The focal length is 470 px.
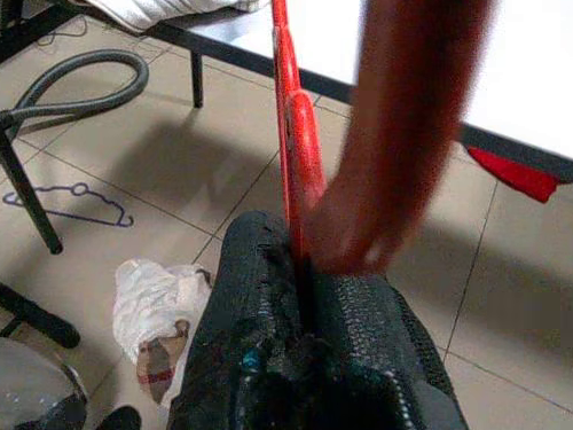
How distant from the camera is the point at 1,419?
1.387 ft

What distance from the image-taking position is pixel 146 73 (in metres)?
1.330

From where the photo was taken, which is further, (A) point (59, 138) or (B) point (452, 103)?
(A) point (59, 138)

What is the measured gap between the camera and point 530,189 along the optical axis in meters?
1.146

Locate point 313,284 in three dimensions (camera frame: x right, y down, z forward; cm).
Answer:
(0.4, 1.1, 7.3)

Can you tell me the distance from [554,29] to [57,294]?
3.110ft

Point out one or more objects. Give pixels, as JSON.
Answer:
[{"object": "vacuum hose", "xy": [73, 86]}]

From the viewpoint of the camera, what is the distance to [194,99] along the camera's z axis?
1.274 m

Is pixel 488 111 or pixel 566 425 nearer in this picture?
pixel 488 111

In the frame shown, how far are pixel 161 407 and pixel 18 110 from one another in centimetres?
83.3

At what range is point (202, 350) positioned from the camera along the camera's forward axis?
63 mm

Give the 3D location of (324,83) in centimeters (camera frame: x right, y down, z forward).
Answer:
(2.7, -9.2, 32.0)

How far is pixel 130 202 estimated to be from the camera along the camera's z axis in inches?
42.42

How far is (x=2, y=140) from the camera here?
0.752 meters

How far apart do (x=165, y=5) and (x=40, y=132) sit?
1.080m

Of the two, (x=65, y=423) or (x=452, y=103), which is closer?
(x=452, y=103)

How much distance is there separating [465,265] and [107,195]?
840 millimetres

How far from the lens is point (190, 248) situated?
1.010 m
